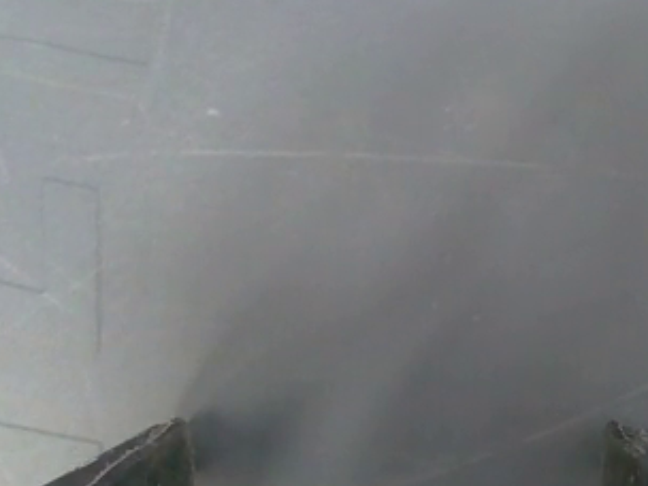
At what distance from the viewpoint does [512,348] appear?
14.7cm

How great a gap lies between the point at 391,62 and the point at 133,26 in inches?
1.78

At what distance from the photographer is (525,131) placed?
147mm

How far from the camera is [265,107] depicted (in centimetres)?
15.2

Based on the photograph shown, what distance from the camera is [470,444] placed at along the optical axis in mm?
147

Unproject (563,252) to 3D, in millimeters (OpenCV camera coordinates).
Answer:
(43, 2, 146)

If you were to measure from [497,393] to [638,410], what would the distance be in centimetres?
2.6

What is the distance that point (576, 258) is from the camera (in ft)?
0.479

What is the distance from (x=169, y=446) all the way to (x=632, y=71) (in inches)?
4.04

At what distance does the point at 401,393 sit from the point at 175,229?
0.050 m

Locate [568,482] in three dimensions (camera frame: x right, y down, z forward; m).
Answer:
(0.045, 0.044, 0.145)

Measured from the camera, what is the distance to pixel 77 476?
0.116 m

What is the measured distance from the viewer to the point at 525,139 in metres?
0.147

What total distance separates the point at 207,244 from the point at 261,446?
0.038 metres

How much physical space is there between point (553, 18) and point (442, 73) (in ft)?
0.070

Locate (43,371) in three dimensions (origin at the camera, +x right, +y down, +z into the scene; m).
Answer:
(-0.050, 0.024, 0.155)

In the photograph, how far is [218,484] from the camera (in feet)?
0.497

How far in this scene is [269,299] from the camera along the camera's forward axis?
15.1cm
